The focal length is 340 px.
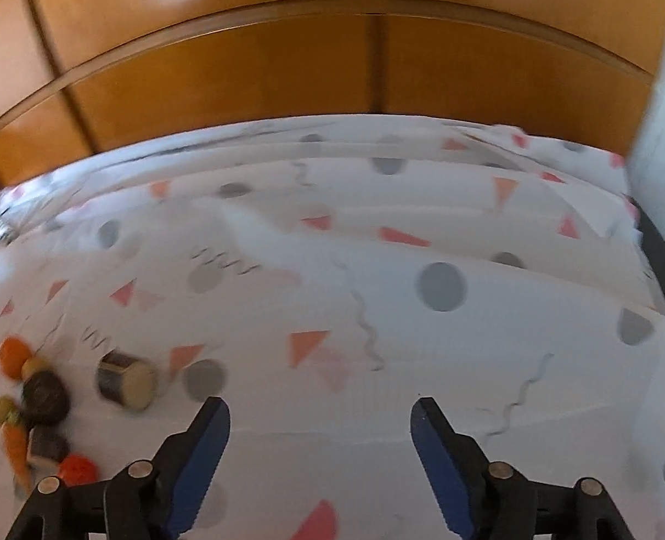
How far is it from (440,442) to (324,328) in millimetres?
139

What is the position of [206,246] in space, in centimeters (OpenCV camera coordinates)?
(-10.5, -2.1, 27.0)

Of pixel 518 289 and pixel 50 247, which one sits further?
pixel 50 247

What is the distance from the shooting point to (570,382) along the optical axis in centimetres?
16.7

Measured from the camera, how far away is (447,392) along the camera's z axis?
18.0 centimetres

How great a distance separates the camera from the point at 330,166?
271 millimetres

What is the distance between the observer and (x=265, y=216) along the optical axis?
0.257 m

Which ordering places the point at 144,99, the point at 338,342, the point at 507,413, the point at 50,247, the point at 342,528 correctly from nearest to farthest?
the point at 342,528, the point at 507,413, the point at 338,342, the point at 50,247, the point at 144,99

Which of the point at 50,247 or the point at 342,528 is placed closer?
the point at 342,528

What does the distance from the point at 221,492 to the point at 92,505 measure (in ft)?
0.390

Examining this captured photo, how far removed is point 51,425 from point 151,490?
196 mm

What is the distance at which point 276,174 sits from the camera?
27.9cm

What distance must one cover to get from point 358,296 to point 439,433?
0.143 m

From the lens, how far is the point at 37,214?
1.149 ft

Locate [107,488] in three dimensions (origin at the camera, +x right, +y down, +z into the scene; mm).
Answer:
(-54, 50, 54)

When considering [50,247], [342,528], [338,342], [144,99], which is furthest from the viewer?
[144,99]

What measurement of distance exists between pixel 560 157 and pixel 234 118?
0.357m

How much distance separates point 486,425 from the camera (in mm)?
164

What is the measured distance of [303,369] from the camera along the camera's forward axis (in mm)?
198

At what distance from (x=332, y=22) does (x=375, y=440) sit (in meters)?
0.363

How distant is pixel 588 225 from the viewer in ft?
0.793

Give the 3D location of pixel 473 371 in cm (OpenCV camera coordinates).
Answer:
(8.6, 5.9, 18.5)
